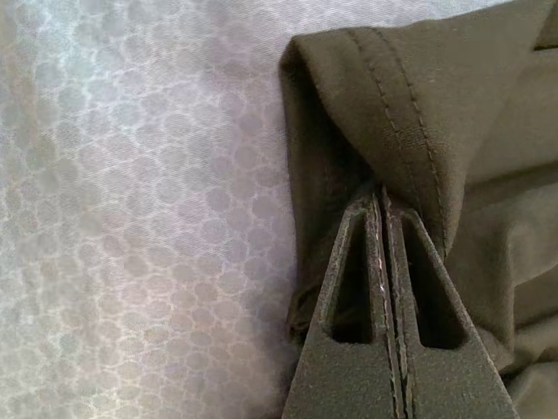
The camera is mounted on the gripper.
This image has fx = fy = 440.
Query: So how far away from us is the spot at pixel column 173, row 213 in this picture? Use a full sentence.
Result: From where the picture was taken, the spot at pixel column 173, row 213 is about 12.7 centimetres away.
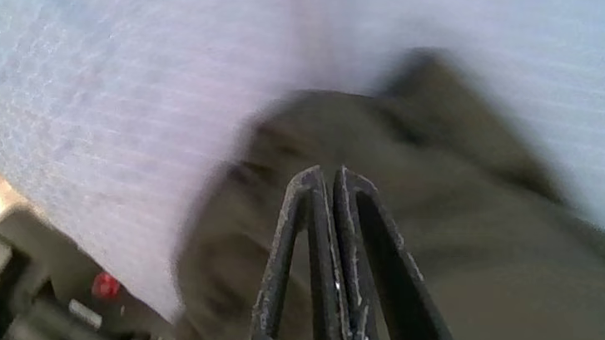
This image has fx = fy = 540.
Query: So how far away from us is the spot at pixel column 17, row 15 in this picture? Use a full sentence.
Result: From where the picture was taken, the spot at pixel column 17, row 15 is about 21.1 centimetres away.
